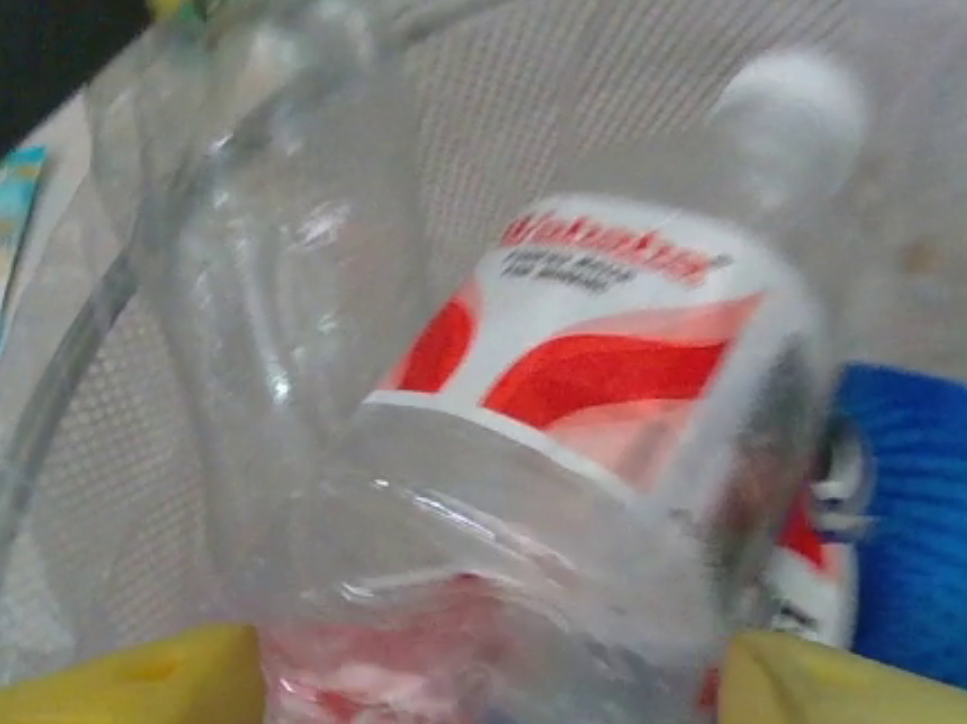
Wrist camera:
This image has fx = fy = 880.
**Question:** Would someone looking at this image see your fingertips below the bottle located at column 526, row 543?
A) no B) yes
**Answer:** B

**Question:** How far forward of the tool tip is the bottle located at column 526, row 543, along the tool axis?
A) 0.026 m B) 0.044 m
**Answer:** A

